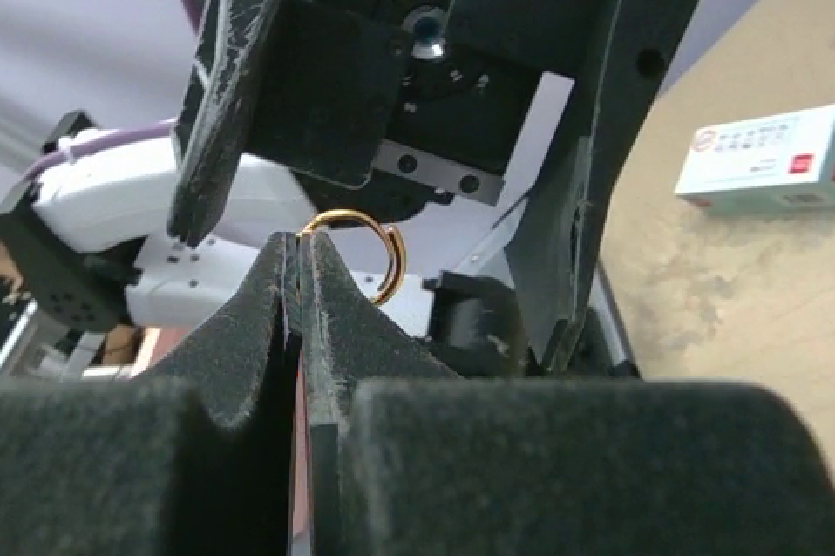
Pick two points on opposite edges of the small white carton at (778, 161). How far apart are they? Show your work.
Physical size ≈ 6.1 cm
Opposite edges: (776, 113), (780, 209)
Size in the image = sqrt((780 - 776)^2 + (209 - 113)^2) = 96 px
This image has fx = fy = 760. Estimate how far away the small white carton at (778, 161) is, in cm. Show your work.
Distance from the camera = focal length * physical size / size in the image = 760 * 6.1 / 96 = 48.3 cm
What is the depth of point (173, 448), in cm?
3.4
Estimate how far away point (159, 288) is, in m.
0.497
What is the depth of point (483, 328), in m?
0.471
